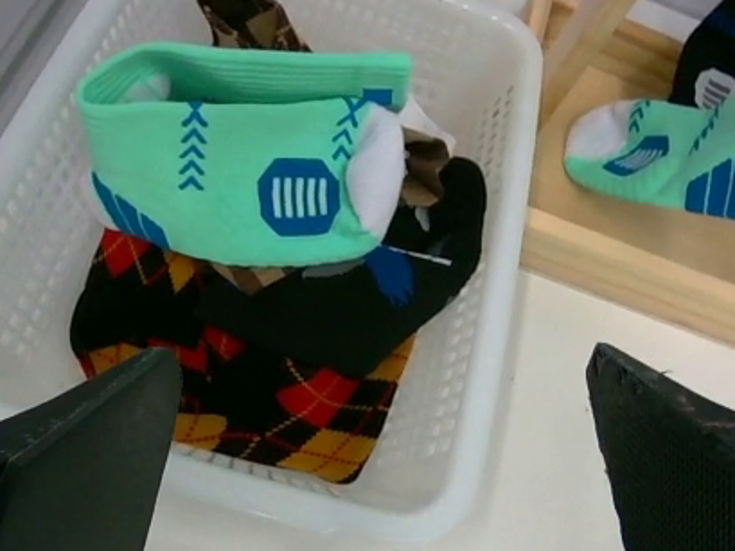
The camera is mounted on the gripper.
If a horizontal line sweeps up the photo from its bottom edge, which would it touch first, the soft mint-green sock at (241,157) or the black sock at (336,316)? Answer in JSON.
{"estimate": "the black sock"}
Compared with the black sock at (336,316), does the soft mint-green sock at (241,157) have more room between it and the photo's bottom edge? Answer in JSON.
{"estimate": "yes"}
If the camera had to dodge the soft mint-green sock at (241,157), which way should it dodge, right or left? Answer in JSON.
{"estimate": "right"}
